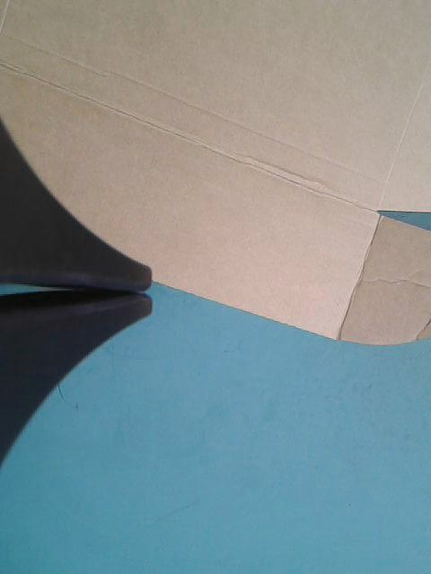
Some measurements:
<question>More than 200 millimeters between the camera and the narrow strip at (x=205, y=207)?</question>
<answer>yes</answer>
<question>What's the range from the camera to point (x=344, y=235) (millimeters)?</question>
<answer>326 millimeters</answer>
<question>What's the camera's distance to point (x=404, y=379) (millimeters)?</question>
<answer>345 millimeters</answer>
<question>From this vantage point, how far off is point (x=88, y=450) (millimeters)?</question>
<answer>303 millimeters</answer>
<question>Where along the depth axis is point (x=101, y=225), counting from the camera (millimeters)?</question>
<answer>292 millimeters</answer>
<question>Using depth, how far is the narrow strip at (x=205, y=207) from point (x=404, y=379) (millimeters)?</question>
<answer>201 millimeters</answer>
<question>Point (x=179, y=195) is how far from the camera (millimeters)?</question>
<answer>300 millimeters</answer>
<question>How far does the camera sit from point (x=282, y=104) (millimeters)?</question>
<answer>309 millimeters</answer>
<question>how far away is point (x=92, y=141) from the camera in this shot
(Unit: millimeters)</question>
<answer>287 millimeters</answer>
